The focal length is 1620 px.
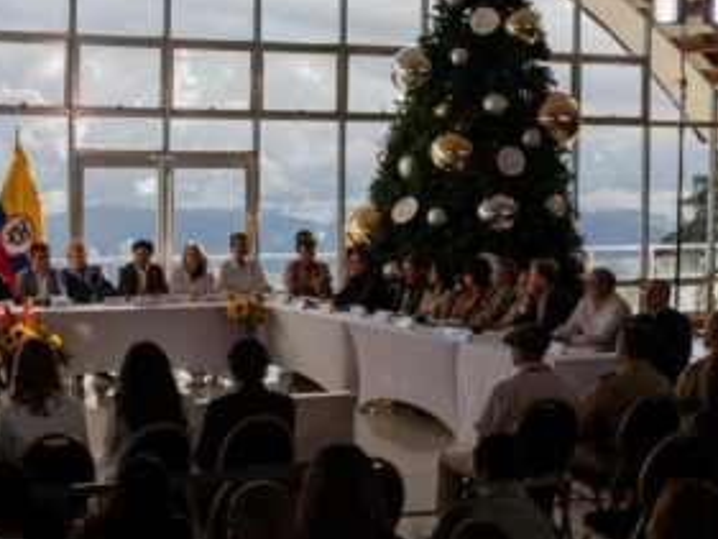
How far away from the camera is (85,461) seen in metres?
5.92

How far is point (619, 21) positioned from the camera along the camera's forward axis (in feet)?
63.2

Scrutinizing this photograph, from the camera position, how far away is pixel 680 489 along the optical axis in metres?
3.68

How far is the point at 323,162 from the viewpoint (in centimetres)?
1810

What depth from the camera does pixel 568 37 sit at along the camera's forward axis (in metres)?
19.1

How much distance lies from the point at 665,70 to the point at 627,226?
1.94 metres

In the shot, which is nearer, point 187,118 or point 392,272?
point 392,272

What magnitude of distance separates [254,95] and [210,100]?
0.52 metres

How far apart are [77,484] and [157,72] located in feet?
38.3

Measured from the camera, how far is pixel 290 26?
17768mm

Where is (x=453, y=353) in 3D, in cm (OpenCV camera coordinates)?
(61, 55, 1055)

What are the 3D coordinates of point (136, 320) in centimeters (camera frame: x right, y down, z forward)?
(-179, 41, 1302)

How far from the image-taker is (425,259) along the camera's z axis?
1380 centimetres

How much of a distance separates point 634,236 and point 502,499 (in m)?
15.5

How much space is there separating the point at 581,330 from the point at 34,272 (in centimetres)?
532

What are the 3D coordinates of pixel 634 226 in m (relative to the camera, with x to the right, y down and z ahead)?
(3.37, -0.53, 19.90)

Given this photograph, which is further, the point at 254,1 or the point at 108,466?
the point at 254,1

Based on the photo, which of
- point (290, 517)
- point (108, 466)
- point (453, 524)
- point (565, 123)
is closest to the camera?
point (290, 517)

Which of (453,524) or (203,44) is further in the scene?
(203,44)

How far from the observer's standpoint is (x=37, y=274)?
44.1 ft

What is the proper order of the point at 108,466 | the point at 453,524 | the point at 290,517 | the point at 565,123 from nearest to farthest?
the point at 290,517, the point at 453,524, the point at 108,466, the point at 565,123

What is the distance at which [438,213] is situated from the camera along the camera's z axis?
1363 centimetres

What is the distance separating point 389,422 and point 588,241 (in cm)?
829
